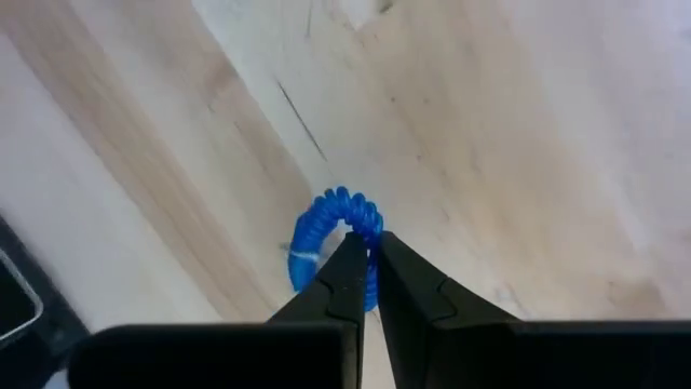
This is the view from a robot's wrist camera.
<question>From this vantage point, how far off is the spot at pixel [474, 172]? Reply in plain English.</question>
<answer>The depth of the spot at pixel [474, 172] is 13.0 centimetres.</answer>
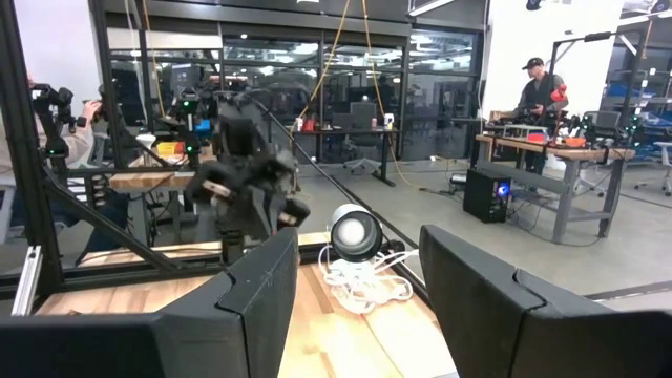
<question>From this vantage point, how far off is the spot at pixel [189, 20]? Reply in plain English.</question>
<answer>The depth of the spot at pixel [189, 20] is 423.4 centimetres.</answer>
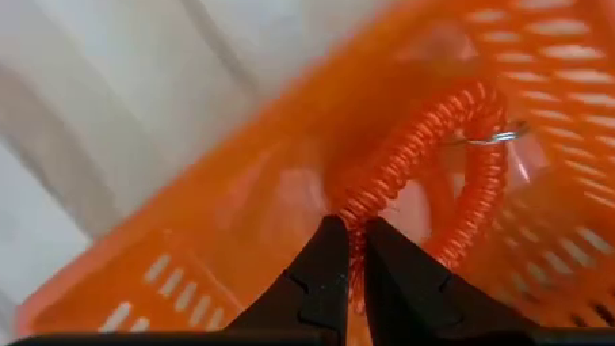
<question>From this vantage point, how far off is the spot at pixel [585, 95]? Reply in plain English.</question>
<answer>The depth of the spot at pixel [585, 95] is 10.6 centimetres.</answer>
